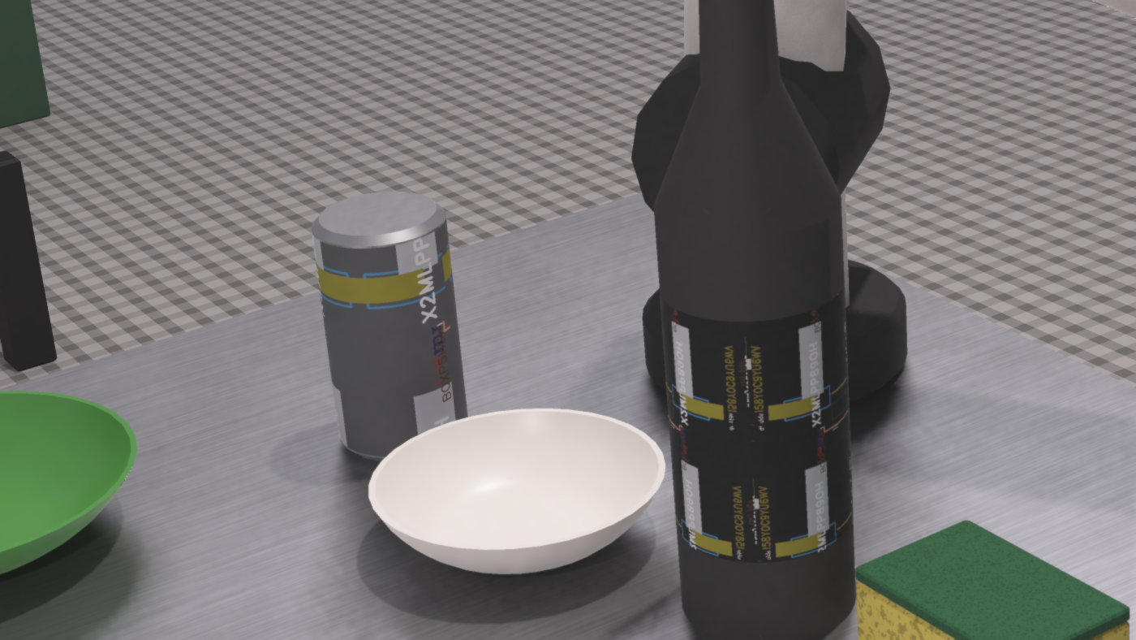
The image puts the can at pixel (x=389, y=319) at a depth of 115.5 cm.
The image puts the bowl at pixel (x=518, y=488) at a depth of 114.3 cm.
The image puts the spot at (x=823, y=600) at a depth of 100.7 cm.
